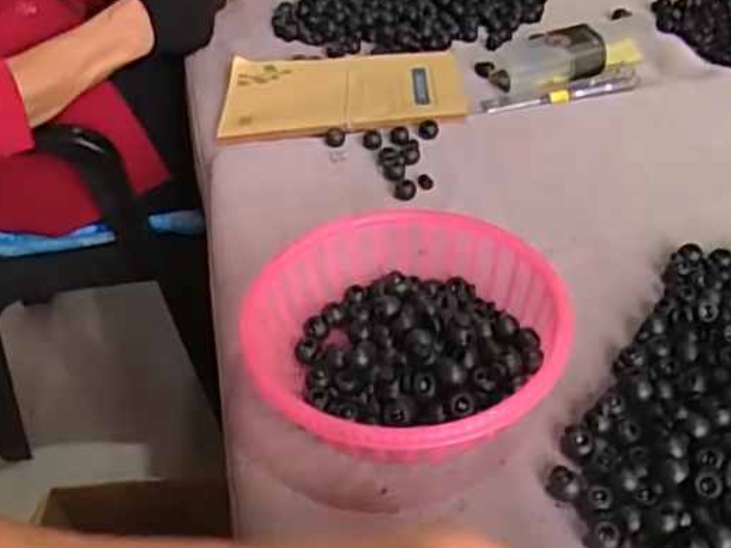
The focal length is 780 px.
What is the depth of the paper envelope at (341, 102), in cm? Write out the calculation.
Edge pixels: (223, 100), (466, 94)
Physical size ~ 21.5 cm
Size in the image = sqrt((466 - 223)**2 + (100 - 94)**2) = 243 px
Depth = focal length * physical size / size in the image = 780 * 21.5 / 243 = 69.0 cm
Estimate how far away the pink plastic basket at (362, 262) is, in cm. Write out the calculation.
Edge pixels: (238, 330), (575, 330)
Physical size ~ 18.5 cm
Size in the image = 575 - 238 = 337 px
Depth = focal length * physical size / size in the image = 780 * 18.5 / 337 = 42.8 cm
